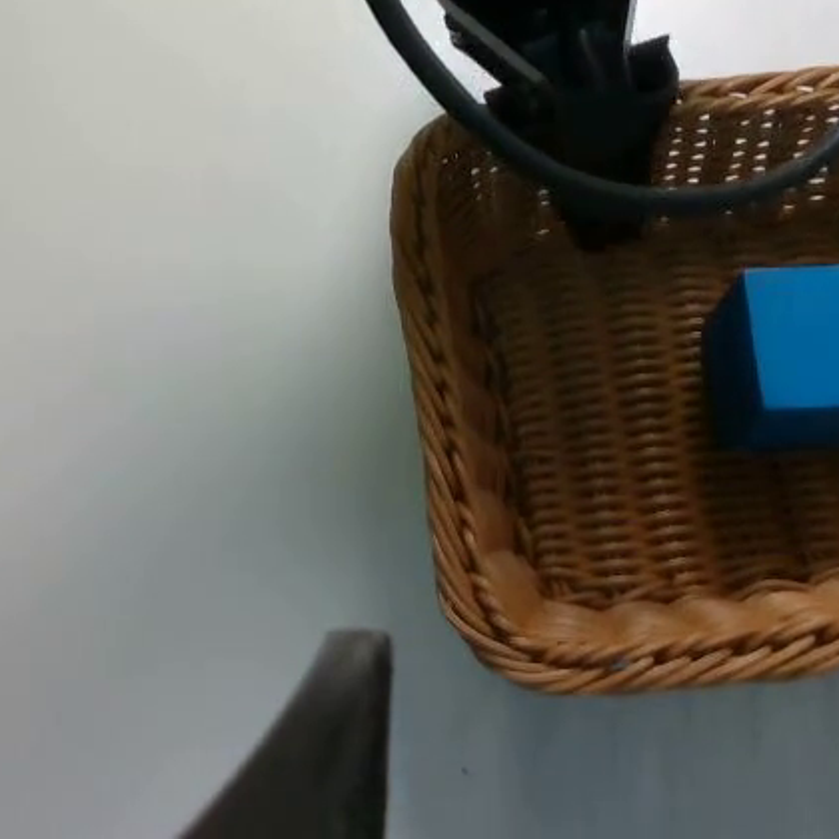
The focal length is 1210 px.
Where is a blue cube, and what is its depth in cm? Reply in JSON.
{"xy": [810, 358], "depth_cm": 39.3}
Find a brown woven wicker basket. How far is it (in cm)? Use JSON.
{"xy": [606, 648], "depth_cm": 35.4}
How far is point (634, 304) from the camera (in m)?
0.45
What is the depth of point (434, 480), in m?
0.37
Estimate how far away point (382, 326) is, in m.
0.46
